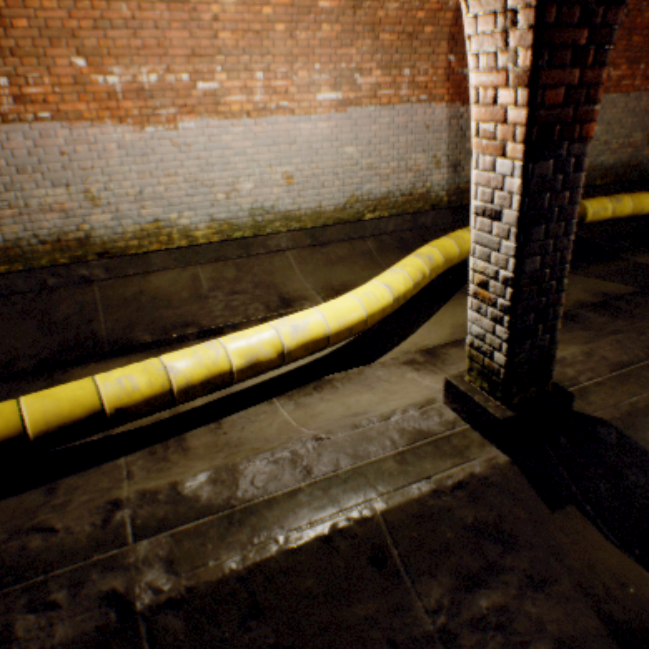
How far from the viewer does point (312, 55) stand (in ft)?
22.5

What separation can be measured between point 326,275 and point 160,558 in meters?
5.03

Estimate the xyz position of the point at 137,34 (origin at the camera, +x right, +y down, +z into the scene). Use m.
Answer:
(-2.09, -3.28, 6.02)

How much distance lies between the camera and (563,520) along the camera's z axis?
10.2 ft

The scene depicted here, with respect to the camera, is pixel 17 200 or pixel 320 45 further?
pixel 320 45

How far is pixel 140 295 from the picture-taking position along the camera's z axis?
6.78 meters

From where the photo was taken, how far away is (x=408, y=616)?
8.84 ft

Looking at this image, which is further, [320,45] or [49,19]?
[320,45]

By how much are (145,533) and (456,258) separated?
17.0ft

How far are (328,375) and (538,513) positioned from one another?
8.54ft

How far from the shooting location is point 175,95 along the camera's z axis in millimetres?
6482

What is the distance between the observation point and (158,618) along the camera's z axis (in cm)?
257

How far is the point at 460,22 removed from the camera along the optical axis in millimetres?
7366

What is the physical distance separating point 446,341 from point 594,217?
4677 mm

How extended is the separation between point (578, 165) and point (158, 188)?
17.6ft

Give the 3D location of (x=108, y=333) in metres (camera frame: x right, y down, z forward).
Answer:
(-2.41, 0.09, 6.19)

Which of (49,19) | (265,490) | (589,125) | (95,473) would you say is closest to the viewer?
(589,125)

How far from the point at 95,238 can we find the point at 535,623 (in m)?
6.23

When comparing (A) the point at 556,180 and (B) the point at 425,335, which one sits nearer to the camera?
(A) the point at 556,180

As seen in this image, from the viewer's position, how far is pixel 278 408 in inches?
181

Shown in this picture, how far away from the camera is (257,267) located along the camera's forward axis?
736cm

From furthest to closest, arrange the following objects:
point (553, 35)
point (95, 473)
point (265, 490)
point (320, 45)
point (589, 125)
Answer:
point (320, 45) → point (95, 473) → point (265, 490) → point (589, 125) → point (553, 35)

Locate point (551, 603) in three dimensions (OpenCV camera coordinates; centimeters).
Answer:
(119, 144, 276)
